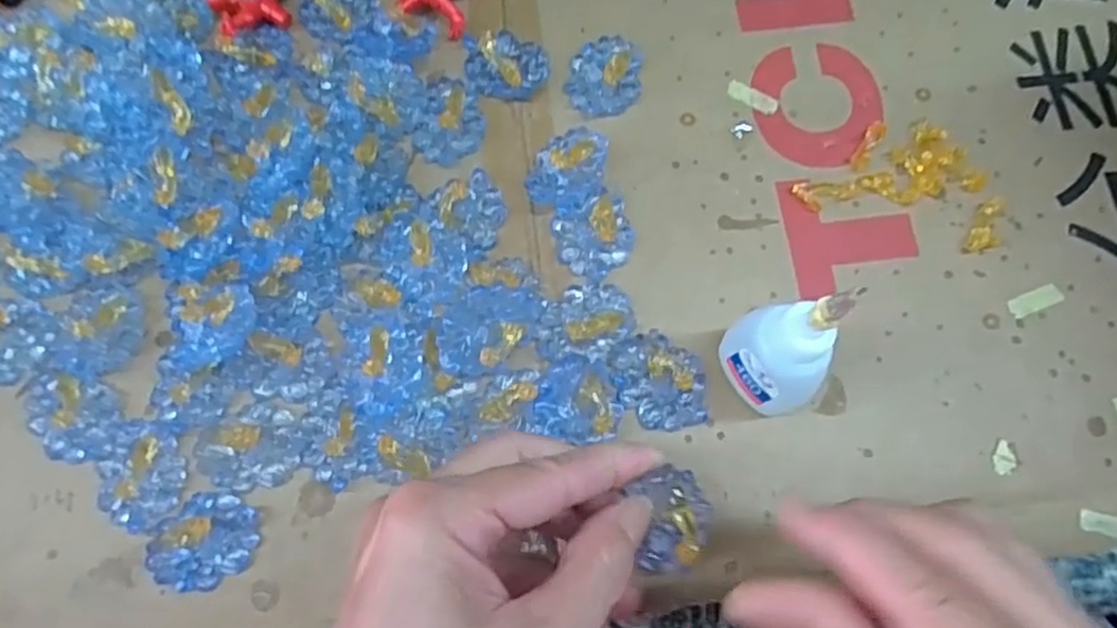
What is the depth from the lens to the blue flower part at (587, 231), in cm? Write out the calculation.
Opposite edges: (557, 256), (631, 225)
Actual size across the line of sight ≈ 3.1 cm
Apparent size = √((631 - 557)² + (256 - 225)²) = 80 px
Focal length ≈ 710 px
Depth = focal length · actual size / apparent size = 710 · 3.1 / 80 = 27.5 cm
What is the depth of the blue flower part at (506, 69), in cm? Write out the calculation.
Opposite edges: (464, 65), (549, 65)
Actual size across the line of sight ≈ 3.6 cm
Apparent size = 549 - 464 = 85 px
Depth = focal length · actual size / apparent size = 710 · 3.6 / 85 = 30.1 cm
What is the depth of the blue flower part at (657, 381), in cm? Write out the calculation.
Opposite edges: (609, 378), (705, 378)
Actual size across the line of sight ≈ 3.5 cm
Apparent size = 705 - 609 = 96 px
Depth = focal length · actual size / apparent size = 710 · 3.5 / 96 = 25.9 cm
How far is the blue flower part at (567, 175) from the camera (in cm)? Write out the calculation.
Opposite edges: (568, 130), (568, 213)
Actual size across the line of sight ≈ 3.3 cm
Apparent size = 213 - 130 = 83 px
Depth = focal length · actual size / apparent size = 710 · 3.3 / 83 = 28.2 cm
